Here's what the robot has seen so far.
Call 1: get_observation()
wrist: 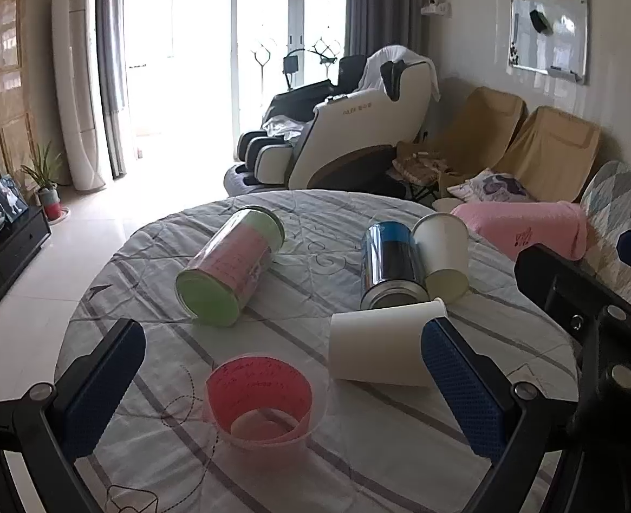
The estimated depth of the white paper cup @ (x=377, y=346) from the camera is 23.2 centimeters.
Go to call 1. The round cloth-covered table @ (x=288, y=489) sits 18.0 centimeters from the camera.
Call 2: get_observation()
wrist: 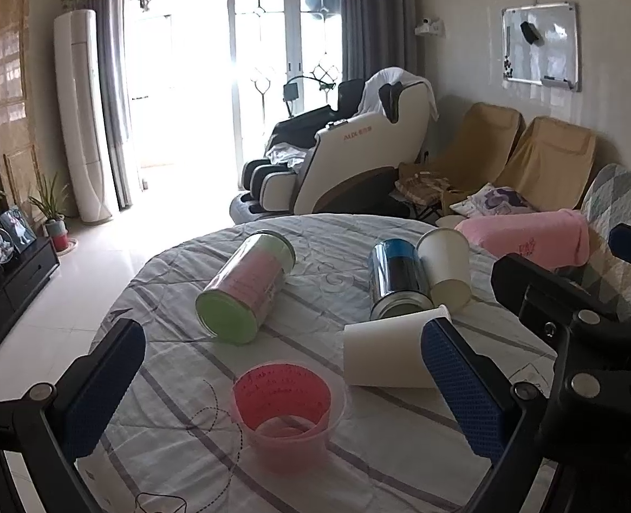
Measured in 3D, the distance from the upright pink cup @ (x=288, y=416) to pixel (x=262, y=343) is 9.4 centimeters.
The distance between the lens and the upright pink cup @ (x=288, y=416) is 24.7 centimeters.
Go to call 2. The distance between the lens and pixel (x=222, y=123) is 284.8 centimeters.
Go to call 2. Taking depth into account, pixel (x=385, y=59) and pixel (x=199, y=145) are 189.1 centimeters apart.
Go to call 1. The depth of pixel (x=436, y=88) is 192.9 centimeters.
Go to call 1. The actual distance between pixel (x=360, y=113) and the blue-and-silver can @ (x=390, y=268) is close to 160.9 centimeters.
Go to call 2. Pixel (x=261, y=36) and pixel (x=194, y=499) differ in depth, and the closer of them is pixel (x=194, y=499).
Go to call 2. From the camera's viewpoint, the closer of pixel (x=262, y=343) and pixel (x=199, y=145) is pixel (x=262, y=343).
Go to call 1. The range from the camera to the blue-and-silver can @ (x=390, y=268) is 30.5 centimeters.
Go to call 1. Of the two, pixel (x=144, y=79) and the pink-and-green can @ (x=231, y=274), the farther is pixel (x=144, y=79).
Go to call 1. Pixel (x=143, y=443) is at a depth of 19.0 centimeters.
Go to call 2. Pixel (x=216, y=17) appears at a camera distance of 232.2 centimeters.
